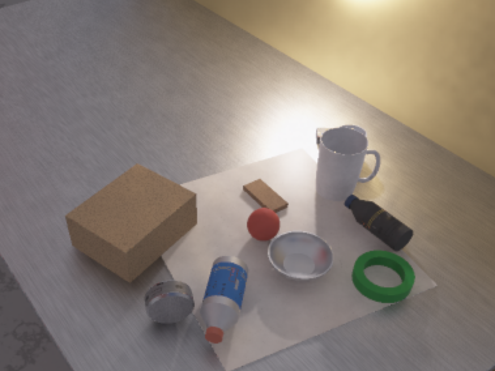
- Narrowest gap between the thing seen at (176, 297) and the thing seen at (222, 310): 11 mm
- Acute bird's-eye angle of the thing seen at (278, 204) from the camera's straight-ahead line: 39°
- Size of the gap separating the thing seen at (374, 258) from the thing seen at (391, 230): 17 mm
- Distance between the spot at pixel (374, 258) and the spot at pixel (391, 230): 68 mm
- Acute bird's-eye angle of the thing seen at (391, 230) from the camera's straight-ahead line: 41°
